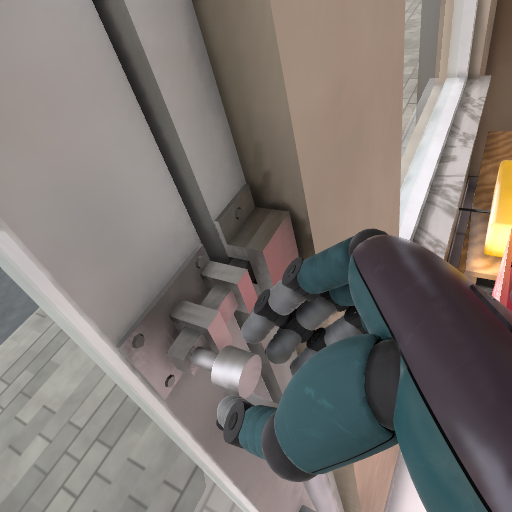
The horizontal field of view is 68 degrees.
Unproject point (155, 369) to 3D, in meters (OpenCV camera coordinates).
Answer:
(-0.055, 0.063, 0.209)

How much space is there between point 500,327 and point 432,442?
0.032 m

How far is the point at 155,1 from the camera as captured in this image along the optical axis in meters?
0.158

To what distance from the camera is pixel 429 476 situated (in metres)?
0.072

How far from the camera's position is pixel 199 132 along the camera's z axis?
19.5cm

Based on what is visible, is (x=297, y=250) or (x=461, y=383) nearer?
(x=461, y=383)

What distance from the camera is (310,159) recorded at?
224mm

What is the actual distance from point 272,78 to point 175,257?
10.5 centimetres

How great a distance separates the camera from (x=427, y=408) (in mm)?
76

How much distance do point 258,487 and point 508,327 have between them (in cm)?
36.8

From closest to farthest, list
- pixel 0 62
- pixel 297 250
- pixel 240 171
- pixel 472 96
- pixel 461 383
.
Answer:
pixel 461 383 → pixel 0 62 → pixel 240 171 → pixel 297 250 → pixel 472 96

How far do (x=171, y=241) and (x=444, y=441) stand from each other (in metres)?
0.164

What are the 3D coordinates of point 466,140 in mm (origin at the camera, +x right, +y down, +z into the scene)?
(673, -369, 1213)

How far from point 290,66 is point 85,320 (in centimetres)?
15.3

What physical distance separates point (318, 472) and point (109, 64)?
0.552 feet

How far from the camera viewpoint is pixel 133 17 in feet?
0.492

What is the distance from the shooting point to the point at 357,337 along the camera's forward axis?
102mm

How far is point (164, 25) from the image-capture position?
16.4cm

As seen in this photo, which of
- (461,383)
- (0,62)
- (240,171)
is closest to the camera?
(461,383)

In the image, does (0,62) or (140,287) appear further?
(140,287)

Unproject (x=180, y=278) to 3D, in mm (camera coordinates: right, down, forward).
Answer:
(-43, 13, 214)

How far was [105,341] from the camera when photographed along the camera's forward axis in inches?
7.11

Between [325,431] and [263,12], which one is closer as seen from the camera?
[325,431]
